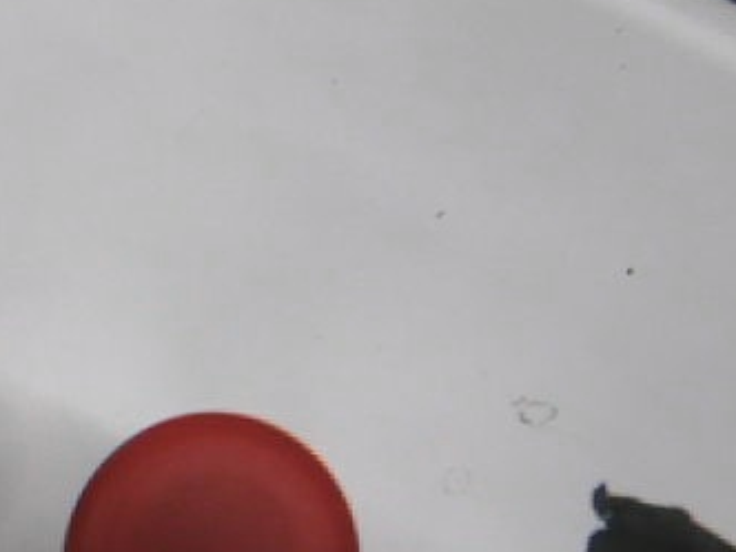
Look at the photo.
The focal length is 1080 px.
**Question:** Depth estimate for the surface at (309, 329), please. I need it in mm.
**Answer:** 226mm

**Question:** Depth estimate for the surface at (256, 227), please. I need it in mm.
**Answer:** 230mm

**Question:** Depth estimate for the surface at (100, 196), please. I need it in mm.
**Answer:** 223mm

**Question:** Depth estimate for the surface at (597, 205), please. I need it in mm.
**Answer:** 252mm

**Question:** Depth estimate for the surface at (129, 431), please. I need it in mm.
**Answer:** 209mm

